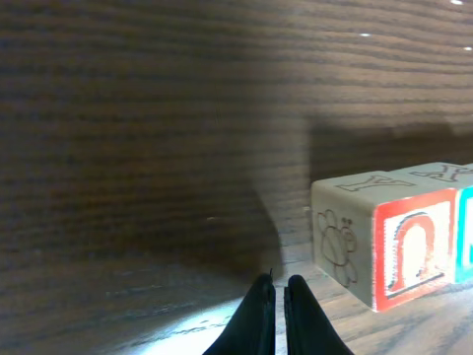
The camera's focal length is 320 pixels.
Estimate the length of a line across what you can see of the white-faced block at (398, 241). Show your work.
True size ≈ 4.0 cm
Opposite edges: (313, 241), (452, 241)
Size in the image = 452 - 313 = 139 px
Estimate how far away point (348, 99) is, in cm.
10.2
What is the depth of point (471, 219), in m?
0.091
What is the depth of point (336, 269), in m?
0.094
